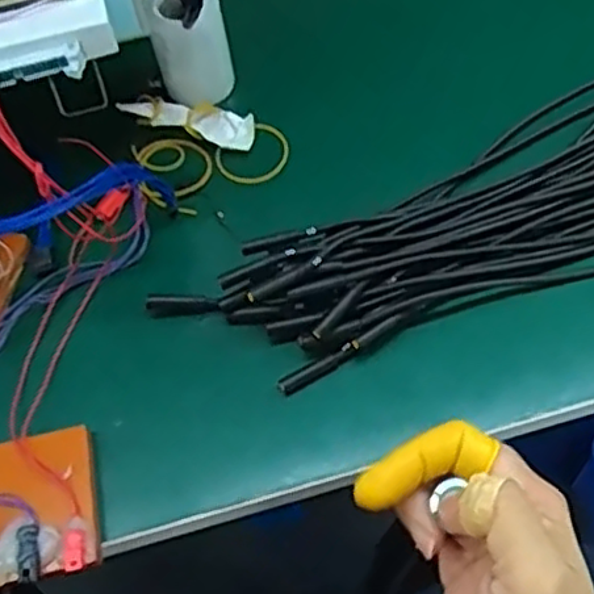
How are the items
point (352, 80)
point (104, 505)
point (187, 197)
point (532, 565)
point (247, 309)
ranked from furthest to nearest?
1. point (352, 80)
2. point (187, 197)
3. point (247, 309)
4. point (104, 505)
5. point (532, 565)

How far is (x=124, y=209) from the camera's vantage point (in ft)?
1.612

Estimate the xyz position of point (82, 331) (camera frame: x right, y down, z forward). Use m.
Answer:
(-0.119, 0.020, 0.455)

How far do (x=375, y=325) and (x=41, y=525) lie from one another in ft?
0.634

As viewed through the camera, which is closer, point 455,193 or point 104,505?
point 104,505

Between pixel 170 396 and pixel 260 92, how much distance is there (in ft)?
0.709

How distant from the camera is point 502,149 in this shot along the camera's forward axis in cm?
48.4

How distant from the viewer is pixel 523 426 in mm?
408

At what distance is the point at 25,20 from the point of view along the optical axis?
40.2 cm

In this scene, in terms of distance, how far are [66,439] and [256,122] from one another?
227 millimetres

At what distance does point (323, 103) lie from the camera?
0.529m

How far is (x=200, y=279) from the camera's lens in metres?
0.488

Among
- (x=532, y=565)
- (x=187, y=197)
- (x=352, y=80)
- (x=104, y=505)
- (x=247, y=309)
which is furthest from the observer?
(x=352, y=80)

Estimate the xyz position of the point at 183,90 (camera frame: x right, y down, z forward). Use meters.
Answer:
(-0.071, -0.130, 0.515)

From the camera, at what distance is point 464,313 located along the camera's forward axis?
43.8cm

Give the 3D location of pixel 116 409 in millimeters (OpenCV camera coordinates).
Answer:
(-95, 60, 428)

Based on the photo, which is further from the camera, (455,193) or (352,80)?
(352,80)

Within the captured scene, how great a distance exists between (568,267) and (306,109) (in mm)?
197

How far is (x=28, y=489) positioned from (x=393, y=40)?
36.7 cm

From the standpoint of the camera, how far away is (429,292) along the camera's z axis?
0.439m

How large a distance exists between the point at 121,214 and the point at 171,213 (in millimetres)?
30

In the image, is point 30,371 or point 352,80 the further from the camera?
point 352,80

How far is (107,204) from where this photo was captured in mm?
488
